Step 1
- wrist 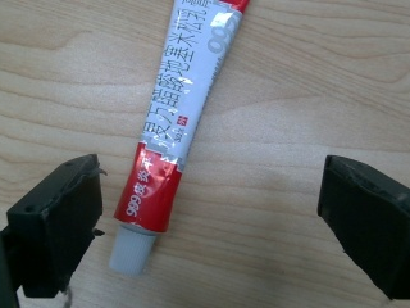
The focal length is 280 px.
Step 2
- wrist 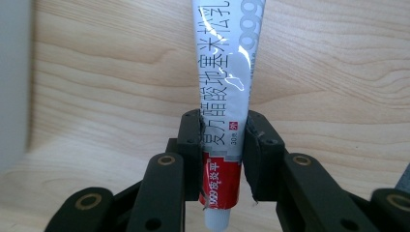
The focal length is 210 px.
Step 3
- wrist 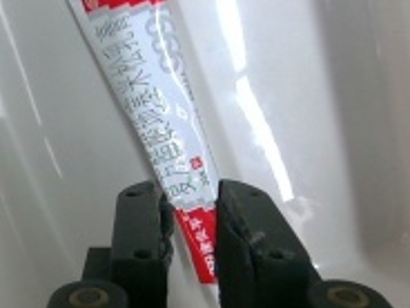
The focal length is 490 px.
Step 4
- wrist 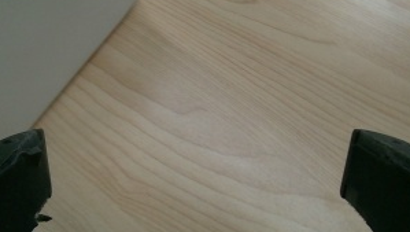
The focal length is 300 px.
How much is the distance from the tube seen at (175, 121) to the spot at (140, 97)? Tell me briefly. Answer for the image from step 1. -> About 27 millimeters, straight-line.
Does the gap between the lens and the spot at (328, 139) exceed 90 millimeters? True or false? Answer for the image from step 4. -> true
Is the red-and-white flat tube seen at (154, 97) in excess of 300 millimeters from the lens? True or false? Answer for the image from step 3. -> false
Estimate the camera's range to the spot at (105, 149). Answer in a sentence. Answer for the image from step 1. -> The spot at (105, 149) sits about 119 millimeters away.
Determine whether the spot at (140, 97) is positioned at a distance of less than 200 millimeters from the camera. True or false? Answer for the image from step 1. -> true
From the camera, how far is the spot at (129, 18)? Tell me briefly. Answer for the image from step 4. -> Looks like 223 millimeters.
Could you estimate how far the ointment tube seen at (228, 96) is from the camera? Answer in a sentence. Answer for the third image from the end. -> I'd estimate 88 millimeters.
